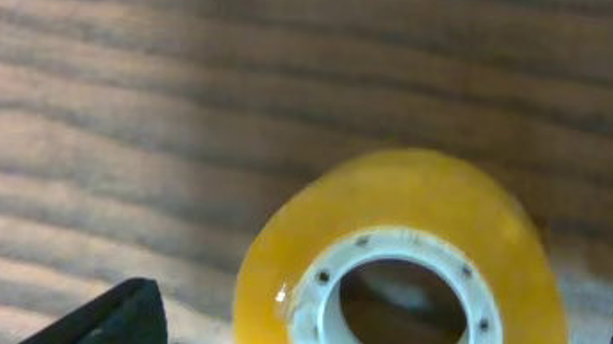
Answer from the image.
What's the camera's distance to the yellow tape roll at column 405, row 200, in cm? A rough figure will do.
9
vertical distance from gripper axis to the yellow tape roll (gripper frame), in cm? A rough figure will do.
up 2
